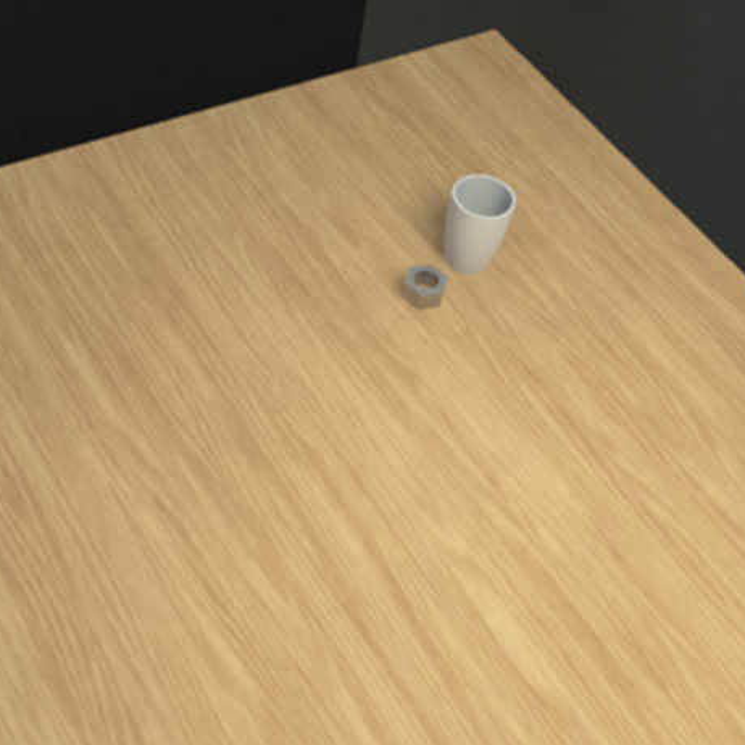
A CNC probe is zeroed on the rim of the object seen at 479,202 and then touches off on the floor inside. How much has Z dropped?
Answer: 6.9 centimetres
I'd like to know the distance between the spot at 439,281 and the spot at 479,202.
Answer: 7.8 centimetres
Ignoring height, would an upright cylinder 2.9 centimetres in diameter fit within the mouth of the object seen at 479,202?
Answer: yep
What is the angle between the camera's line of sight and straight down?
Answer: 40°
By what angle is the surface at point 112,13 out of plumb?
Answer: 0°
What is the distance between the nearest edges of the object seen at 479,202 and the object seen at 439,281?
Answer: 2.0 centimetres
